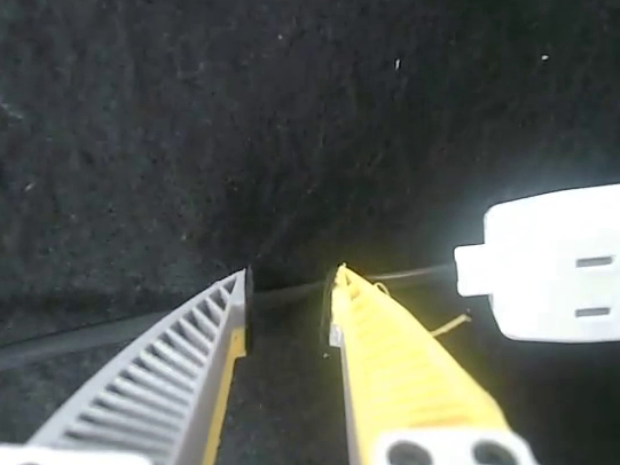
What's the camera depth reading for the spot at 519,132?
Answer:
The estimated depth of the spot at 519,132 from the camera is 4.6 inches.
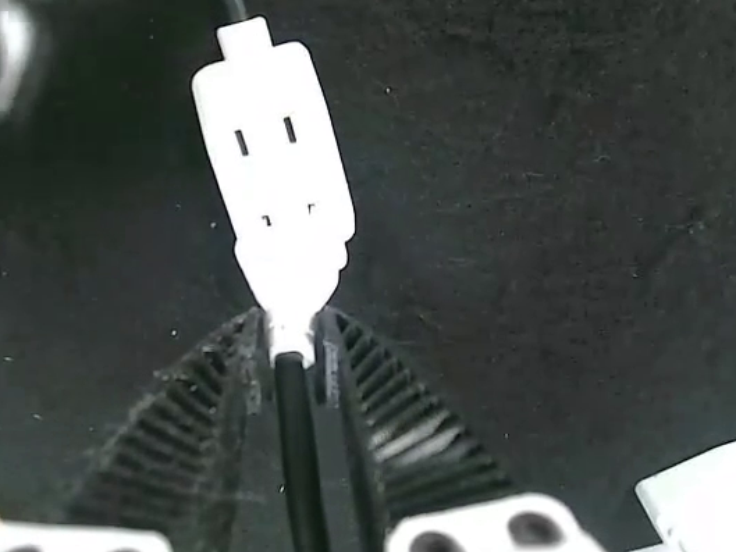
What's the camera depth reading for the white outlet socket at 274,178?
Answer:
The estimated depth of the white outlet socket at 274,178 from the camera is 5.6 inches.
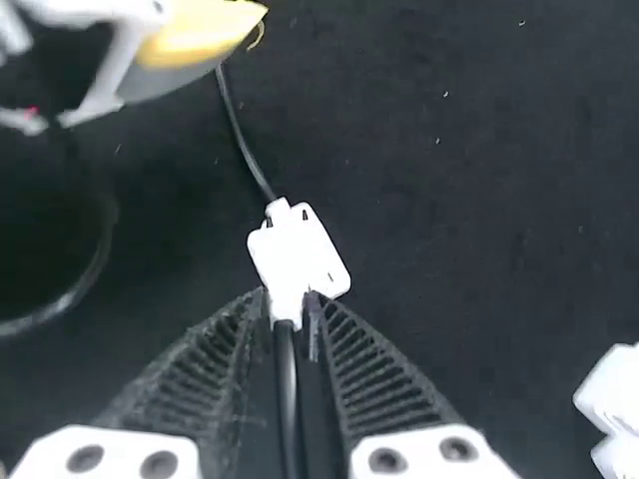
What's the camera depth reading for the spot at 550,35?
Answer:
The estimated depth of the spot at 550,35 from the camera is 11.3 inches.
